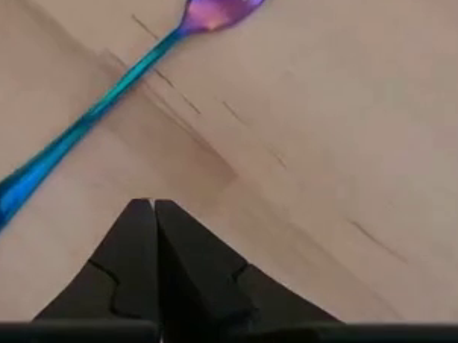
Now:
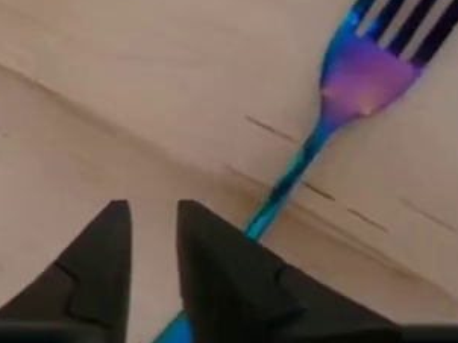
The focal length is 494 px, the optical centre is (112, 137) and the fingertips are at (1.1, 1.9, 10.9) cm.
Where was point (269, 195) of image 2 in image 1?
[130, 74]
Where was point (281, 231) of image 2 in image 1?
[132, 100]
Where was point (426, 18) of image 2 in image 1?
out of view
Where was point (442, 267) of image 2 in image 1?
[230, 147]
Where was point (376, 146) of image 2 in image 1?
[212, 55]
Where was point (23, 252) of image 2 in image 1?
out of view
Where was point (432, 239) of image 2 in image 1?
[229, 126]
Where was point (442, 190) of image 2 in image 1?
[244, 94]
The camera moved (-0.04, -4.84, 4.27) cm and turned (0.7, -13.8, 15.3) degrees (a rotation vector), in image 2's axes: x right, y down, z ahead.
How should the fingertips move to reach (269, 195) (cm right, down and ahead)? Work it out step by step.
In image 1: (130, 74)
Lens distortion: small
With the camera's turn undone = (130, 74) rotated by (-0.7, 13.8, -15.3) degrees = (234, 59)
Parallax in y = 59 - 195 = -136 px
Pixels from centre = 59 - 137 = -78 px
Depth = (focal length · move down - pixels from centre · move ahead) / parallax = (494 · (-4.84) - (-78) · 4.27) / (-136) = (-2390.96 - (-333.06)) / (-136) = -2057.9 / (-136) = 15.1 cm
Right of the camera = (x - centre x) · depth / focal length = (269 - 112) · 15.1 / 494 = 4.8 cm
Down from the camera = (y - centre y) · depth / focal length = (195 - 137) · 15.1 / 494 = 1.8 cm
Offset = (right, down, depth) - fingertips = (4.8, 1.8, 15.1) - (1.1, 1.9, 10.9) = (3.7, -0.1, 4.2) cm
Between the fingers? no
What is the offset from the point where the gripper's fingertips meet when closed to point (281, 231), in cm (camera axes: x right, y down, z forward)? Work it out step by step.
In image 1: (132, 100)
Lens distortion: small
With the camera's turn undone = (132, 100) rotated by (-0.7, 13.8, -15.3) degrees = (243, 84)
Parallax in y = 84 - 231 = -147 px
Pixels from centre = 84 - 137 = -53 px
Depth = (focal length · move down - pixels from centre · move ahead) / parallax = (494 · (-4.84) - (-53) · 4.27) / (-147) = (-2390.96 - (-226.31)) / (-147) = -2164.65 / (-147) = 14.7 cm
Right of the camera = (x - centre x) · depth / focal length = (281 - 112) · 14.7 / 494 = 5.0 cm
Down from the camera = (y - centre y) · depth / focal length = (231 - 137) · 14.7 / 494 = 2.8 cm
Offset = (right, down, depth) - fingertips = (5.0, 2.8, 14.7) - (1.1, 1.9, 10.9) = (3.9, 0.9, 3.8) cm
Between the fingers? no
